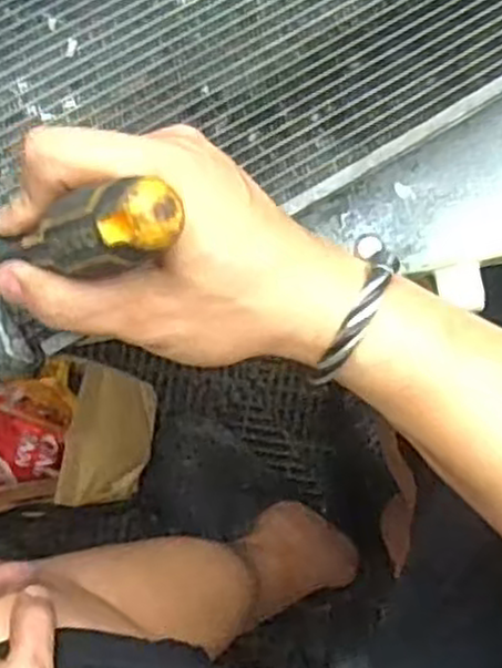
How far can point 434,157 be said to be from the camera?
1.337 feet

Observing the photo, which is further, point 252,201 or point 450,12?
point 450,12

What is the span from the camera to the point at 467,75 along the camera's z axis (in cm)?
37.9

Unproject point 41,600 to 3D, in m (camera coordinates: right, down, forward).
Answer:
(-0.117, 0.150, 0.513)

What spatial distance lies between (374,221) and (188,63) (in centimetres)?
11.8

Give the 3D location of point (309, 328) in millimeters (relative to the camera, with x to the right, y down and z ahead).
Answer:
(23, -3, 319)

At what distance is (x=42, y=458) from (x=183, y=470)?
6.01 inches

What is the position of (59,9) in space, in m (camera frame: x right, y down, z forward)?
(-0.092, -0.157, 0.397)

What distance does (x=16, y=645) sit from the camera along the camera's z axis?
48.5cm

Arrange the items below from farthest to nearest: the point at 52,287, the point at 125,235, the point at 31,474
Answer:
the point at 31,474, the point at 52,287, the point at 125,235

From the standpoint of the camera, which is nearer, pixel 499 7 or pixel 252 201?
pixel 252 201

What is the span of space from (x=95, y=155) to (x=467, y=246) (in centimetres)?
19.9

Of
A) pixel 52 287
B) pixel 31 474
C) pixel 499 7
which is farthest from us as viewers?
pixel 31 474

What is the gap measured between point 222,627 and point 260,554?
0.136 m

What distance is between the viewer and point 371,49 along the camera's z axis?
384 millimetres

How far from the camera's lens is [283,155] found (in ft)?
1.248

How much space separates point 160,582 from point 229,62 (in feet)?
1.397

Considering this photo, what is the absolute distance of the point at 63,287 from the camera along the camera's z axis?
0.993 ft

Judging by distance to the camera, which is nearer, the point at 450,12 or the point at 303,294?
the point at 303,294

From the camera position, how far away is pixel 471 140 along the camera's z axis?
0.407 metres

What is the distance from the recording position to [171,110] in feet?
1.272

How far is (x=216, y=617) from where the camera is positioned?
2.261ft

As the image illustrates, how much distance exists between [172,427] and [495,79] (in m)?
0.679
